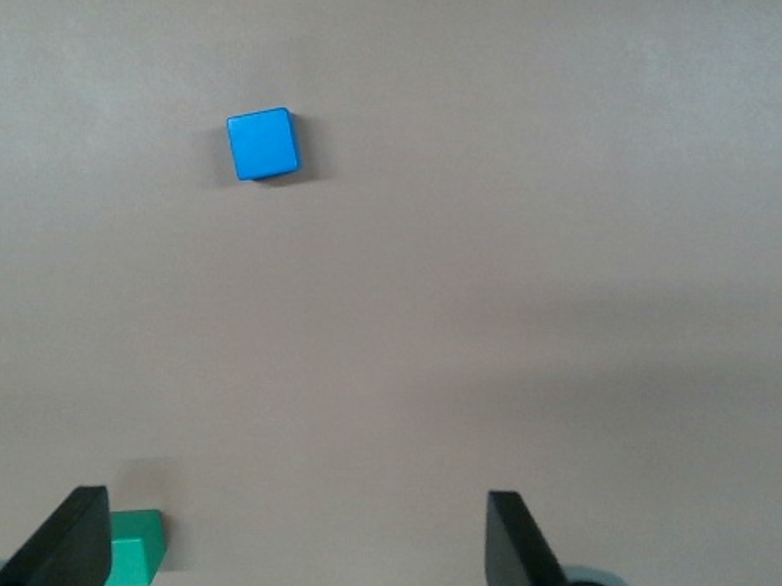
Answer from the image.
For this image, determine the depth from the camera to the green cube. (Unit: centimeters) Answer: Approximately 56.7 cm
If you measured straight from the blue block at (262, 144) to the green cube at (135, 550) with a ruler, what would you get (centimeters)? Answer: Approximately 37.4 cm
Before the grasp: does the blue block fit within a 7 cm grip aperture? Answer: Yes
